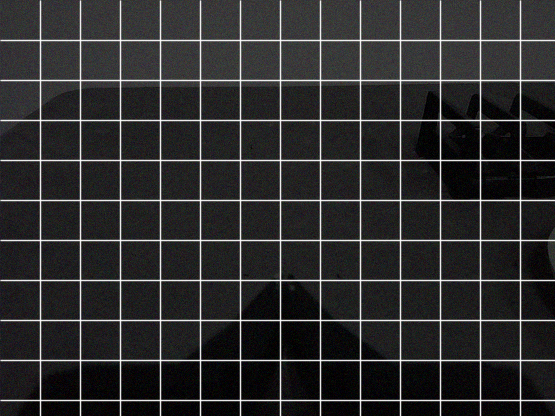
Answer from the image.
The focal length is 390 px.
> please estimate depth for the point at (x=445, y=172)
Somewhere near 425 millimeters.
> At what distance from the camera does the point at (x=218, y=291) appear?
291 millimeters from the camera.
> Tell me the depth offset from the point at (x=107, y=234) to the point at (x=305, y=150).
148 millimeters, approximately.
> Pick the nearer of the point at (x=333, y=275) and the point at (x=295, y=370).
The point at (x=295, y=370) sits closer.
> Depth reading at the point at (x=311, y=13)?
Maybe 678 millimeters.
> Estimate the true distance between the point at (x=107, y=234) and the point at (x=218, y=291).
They're about 128 millimeters apart.
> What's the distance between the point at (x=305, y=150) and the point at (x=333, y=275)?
Estimated: 231 millimeters.
